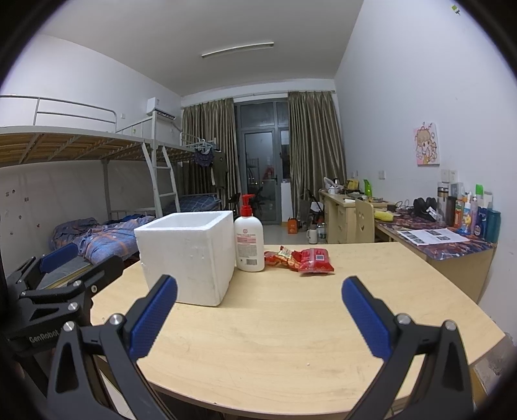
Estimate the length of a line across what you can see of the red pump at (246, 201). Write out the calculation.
Actual span ≈ 5.7 cm
Edge pixels: (245, 216), (248, 193)
Span in the image = √((248 - 245)² + (216 - 193)²) = 23 px
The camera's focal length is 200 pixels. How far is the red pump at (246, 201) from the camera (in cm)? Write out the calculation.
Depth = focal length · actual span / span in the image = 200 · 5.7 / 23 = 49.6 cm
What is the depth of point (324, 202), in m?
2.992
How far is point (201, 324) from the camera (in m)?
0.304
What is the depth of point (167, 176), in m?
3.548
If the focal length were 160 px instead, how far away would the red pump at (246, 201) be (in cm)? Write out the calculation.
Depth = focal length · actual span / span in the image = 160 · 5.7 / 23 = 39.7 cm
